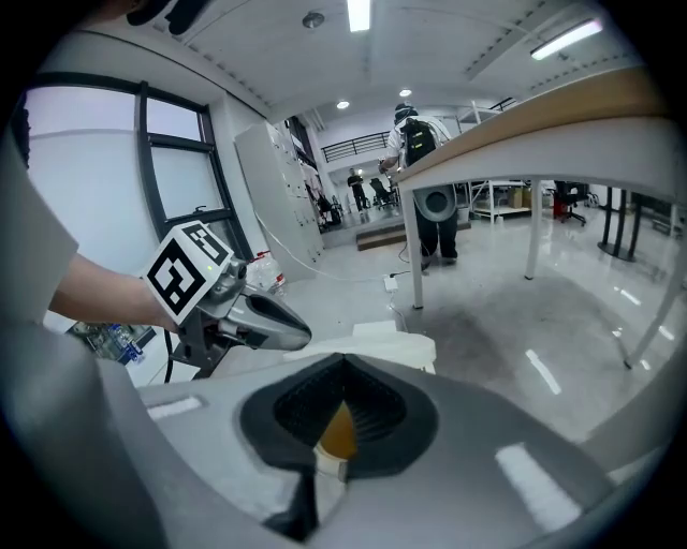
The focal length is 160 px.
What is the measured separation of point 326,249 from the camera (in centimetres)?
299.1

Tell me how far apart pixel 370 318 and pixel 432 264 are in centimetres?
86.5

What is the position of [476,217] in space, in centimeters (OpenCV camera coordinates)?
(251.1, -109.0, 249.4)

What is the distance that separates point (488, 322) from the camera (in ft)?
2.186

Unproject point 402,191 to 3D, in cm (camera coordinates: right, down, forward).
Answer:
(27.2, -39.2, 69.3)

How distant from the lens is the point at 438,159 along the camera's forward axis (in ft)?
0.901

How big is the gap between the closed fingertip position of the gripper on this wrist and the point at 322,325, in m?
1.013

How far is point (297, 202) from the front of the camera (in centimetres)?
179.9

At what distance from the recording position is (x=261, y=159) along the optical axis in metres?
1.384

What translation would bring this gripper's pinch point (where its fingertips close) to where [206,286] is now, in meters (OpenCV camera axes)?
(-0.111, -0.042, 0.008)

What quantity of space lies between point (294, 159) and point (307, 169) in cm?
90.2

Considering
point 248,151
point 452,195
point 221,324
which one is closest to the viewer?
point 221,324

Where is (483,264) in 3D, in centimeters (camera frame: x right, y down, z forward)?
(120.1, -8.5, 114.4)

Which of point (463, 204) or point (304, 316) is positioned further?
point (463, 204)

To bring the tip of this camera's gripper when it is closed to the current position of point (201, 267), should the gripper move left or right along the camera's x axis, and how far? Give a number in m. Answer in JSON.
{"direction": "left", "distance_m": 0.118}

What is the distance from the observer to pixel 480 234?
1760 mm

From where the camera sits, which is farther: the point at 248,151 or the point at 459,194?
the point at 459,194

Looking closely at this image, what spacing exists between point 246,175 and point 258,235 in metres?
0.697

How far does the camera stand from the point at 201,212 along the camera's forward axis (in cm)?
122.3

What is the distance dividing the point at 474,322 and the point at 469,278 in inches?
19.17

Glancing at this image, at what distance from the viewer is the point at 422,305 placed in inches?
36.80

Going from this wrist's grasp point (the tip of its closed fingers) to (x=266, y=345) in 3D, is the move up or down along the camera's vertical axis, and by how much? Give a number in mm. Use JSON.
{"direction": "down", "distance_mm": 27}

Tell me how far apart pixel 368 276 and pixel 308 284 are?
66.9 centimetres

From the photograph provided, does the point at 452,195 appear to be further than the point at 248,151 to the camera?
No

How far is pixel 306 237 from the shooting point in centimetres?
186.2

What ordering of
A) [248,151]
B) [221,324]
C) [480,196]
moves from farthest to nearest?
1. [480,196]
2. [248,151]
3. [221,324]

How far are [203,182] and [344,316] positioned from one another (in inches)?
79.56
